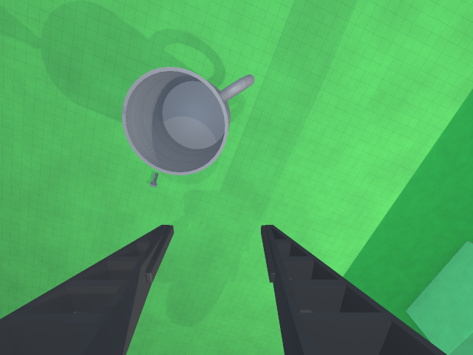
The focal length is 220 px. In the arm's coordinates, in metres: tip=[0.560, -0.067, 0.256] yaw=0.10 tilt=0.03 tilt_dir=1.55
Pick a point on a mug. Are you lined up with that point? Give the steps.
Mug: at (178, 119)
Going straight down, the gripper lands at: (227, 150)
Error right in the image ≈ -0.064 m
Error up in the image ≈ 0.043 m
Image right, in the arm's axes = (cos(yaw), sin(yaw)) = (cos(0.10), sin(0.10)) = (0.995, 0.100)
Image up, in the arm's axes = (-sin(yaw), cos(yaw)) = (-0.100, 0.995)
Move = error right × image right + error up × image up = -0.064 × (0.995, 0.100) + 0.043 × (-0.100, 0.995) = (-0.068, 0.036) m
Target = tip + move = (0.560, -0.067) + (-0.068, 0.036) = (0.492, -0.031) m
Distance to move = √((-0.068)² + 0.036²) = 0.077 m
Lined up (within 0.02 m)? 0.077 ≥ 0.02, so no
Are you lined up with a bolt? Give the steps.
Bolt: at (154, 180)
Going straight down, the gripper lands at: (227, 150)
Error right in the image ≈ -0.105 m
Error up in the image ≈ -0.043 m
Image right, in the arm's axes = (cos(yaw), sin(yaw)) = (cos(0.10), sin(0.10)) = (0.995, 0.100)
Image up, in the arm's axes = (-sin(yaw), cos(yaw)) = (-0.100, 0.995)
Move = error right × image right + error up × image up = -0.105 × (0.995, 0.100) + (-0.043) × (-0.100, 0.995) = (-0.100, -0.053) m
Target = tip + move = (0.560, -0.067) + (-0.100, -0.053) = (0.460, -0.120) m
Distance to move = √((-0.100)² + (-0.053)²) = 0.113 m
Lined up (within 0.02 m)? 0.113 ≥ 0.02, so no
